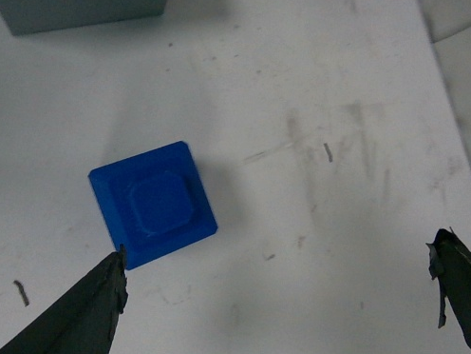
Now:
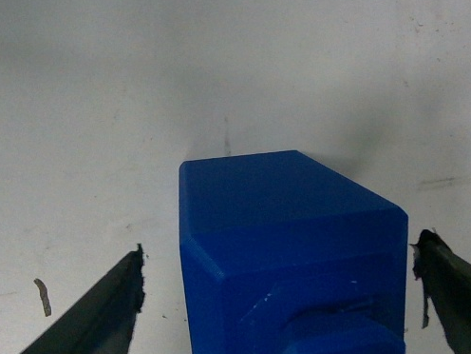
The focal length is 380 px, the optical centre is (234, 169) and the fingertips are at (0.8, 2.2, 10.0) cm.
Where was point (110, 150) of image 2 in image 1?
[48, 184]
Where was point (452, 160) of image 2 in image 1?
[258, 142]
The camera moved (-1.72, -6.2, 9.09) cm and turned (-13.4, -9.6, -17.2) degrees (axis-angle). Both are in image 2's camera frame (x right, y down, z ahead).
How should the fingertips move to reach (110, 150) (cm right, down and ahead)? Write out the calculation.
In image 1: (48, 184)
Lens distortion: small
Without the rotation = (48, 184) rotated by (13.4, 9.6, 17.2) degrees = (133, 52)
Parallax in y = 52 - 150 = -98 px
Pixels from centre = 52 - 169 = -117 px
Depth = (focal length * move down - pixels from centre * move ahead) / parallax = (380 * (-6.2) - (-117) * 9.09) / (-98) = (-2356 - (-1063.53)) / (-98) = -1292.47 / (-98) = 13.2 cm
Right of the camera = (x - centre x) * depth / focal length = (110 - 234) * 13.2 / 380 = -4.3 cm
Down from the camera = (y - centre y) * depth / focal length = (150 - 169) * 13.2 / 380 = -0.7 cm
From the fingertips = (right, down, depth) - fingertips = (-4.3, -0.7, 13.2) - (0.8, 2.2, 10.0) = (-5.1, -2.9, 3.2) cm
Would closing now pinch that exact spot? no
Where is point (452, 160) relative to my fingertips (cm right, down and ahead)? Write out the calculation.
In image 1: (258, 142)
Lens distortion: small
Without the rotation = (258, 142) rotated by (13.4, 9.6, 17.2) degrees = (346, 68)
Parallax in x = 346 - 452 = -106 px
Pixels from centre = 346 - 234 = 112 px
Depth = (focal length * move right - pixels from centre * move ahead) / parallax = (380 * (-1.72) - 112 * 9.09) / (-106) = (-653.6 - 1018.08) / (-106) = -1671.68 / (-106) = 15.8 cm
Right of the camera = (x - centre x) * depth / focal length = (452 - 234) * 15.8 / 380 = 9.1 cm
Down from the camera = (y - centre y) * depth / focal length = (160 - 169) * 15.8 / 380 = -0.4 cm
From the fingertips = (right, down, depth) - fingertips = (9.1, -0.4, 15.8) - (0.8, 2.2, 10.0) = (8.3, -2.6, 5.8) cm
Would closing now pinch that exact spot? no
